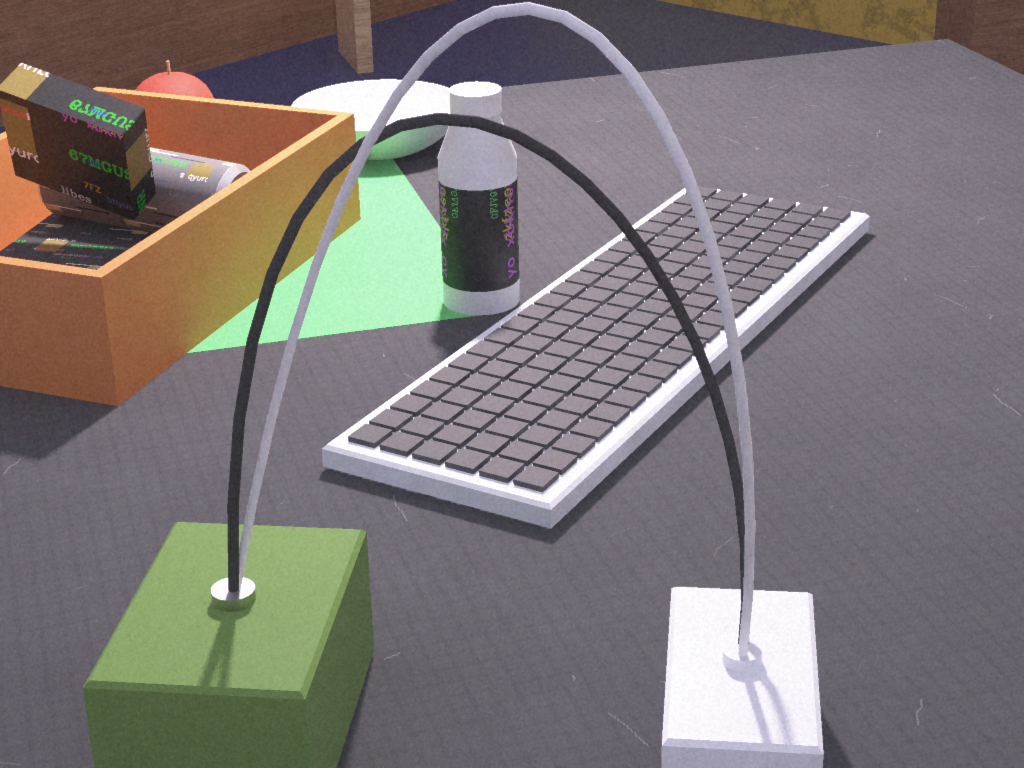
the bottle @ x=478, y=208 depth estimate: 102.8cm
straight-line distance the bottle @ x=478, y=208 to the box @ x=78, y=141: 23.9cm
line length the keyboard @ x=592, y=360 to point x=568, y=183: 33.4cm
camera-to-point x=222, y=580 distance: 67.3cm
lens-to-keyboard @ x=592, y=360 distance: 95.8cm
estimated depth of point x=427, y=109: 137.2cm
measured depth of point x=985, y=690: 71.1cm
